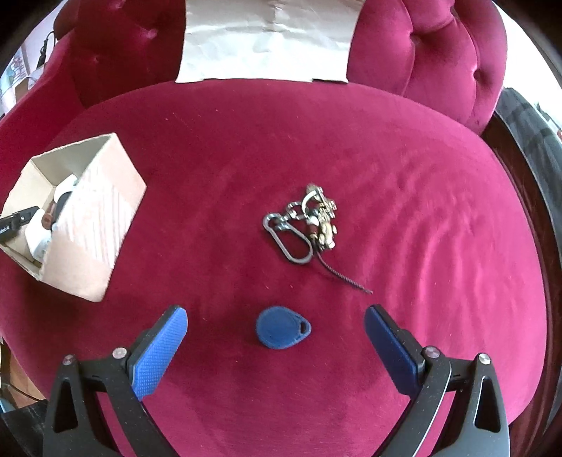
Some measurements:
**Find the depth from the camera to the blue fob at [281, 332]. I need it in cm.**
12 centimeters

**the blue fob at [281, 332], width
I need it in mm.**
34 millimeters

